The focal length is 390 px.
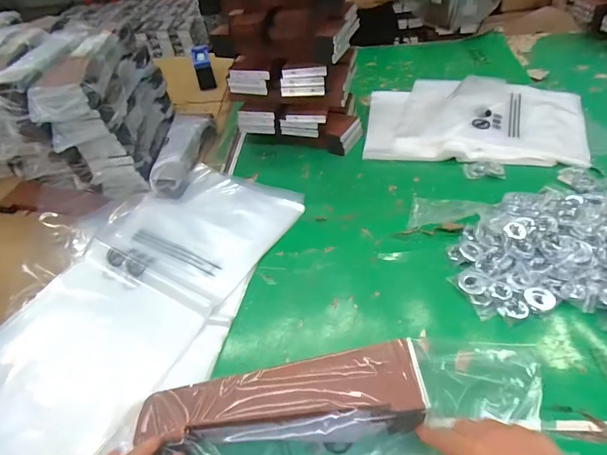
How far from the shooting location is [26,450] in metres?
0.44

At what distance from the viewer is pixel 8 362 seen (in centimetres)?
52.1

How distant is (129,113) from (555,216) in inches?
27.78

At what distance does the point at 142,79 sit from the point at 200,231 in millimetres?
323

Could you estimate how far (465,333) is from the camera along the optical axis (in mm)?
493

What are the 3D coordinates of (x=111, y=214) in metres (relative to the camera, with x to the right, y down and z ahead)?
(-0.348, -0.023, 0.711)

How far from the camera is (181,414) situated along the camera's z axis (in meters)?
0.41

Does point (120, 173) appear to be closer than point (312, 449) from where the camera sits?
No

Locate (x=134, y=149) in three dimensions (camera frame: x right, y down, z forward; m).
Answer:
(-0.296, -0.138, 0.690)

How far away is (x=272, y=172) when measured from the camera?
2.537ft

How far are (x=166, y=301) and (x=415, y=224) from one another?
0.39 m

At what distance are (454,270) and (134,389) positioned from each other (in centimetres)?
45.1

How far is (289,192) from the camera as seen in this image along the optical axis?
0.72 meters

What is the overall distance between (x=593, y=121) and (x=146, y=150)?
845mm

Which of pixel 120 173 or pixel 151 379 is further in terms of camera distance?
pixel 120 173

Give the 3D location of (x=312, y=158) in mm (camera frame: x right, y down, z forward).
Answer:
(17, -138, 788)

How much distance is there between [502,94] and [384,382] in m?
0.66

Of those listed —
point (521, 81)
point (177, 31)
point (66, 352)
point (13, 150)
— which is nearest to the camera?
point (66, 352)

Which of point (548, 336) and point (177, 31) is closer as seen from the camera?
point (548, 336)

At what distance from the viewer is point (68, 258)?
0.64 metres

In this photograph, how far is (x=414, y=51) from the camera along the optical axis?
1016 millimetres

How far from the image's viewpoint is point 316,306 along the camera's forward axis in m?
0.55

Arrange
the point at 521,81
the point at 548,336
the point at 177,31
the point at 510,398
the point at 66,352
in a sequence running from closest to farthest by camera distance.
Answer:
the point at 510,398, the point at 548,336, the point at 66,352, the point at 521,81, the point at 177,31
